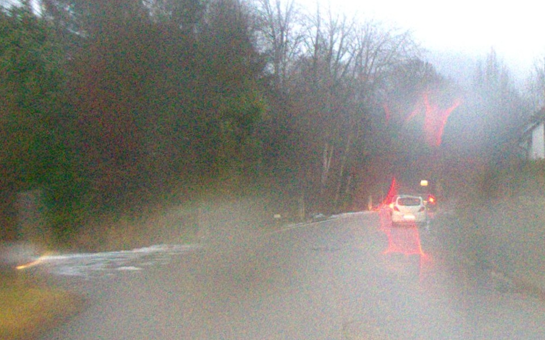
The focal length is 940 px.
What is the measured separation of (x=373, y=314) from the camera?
1248 cm

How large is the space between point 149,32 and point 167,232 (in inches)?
252

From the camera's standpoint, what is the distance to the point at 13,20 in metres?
15.0

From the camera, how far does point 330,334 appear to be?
34.1 ft

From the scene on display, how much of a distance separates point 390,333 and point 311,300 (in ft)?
10.2

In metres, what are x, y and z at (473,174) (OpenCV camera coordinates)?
(6.84, 0.13, 31.55)

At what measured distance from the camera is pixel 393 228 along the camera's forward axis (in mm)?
45345

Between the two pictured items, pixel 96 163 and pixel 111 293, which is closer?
pixel 111 293

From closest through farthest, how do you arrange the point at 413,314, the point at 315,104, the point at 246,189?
the point at 413,314 < the point at 246,189 < the point at 315,104

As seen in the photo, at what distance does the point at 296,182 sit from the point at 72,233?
3658 cm

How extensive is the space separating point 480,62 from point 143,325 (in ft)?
175

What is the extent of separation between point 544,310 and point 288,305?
11.7 feet

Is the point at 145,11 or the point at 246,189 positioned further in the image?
the point at 246,189

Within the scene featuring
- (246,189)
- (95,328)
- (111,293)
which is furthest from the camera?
(246,189)

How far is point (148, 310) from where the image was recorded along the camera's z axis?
40.9 ft

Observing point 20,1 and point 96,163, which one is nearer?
point 20,1

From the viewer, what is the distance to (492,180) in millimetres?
30690

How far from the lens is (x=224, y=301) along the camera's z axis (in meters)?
13.3

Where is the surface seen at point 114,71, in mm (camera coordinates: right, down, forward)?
(-5089, -3033, 30909)

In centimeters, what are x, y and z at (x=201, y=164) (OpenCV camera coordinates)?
(-240, -18, 3236)

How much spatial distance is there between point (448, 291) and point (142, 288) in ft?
16.2

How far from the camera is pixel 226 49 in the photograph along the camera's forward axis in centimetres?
2933

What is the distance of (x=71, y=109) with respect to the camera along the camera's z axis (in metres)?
26.3
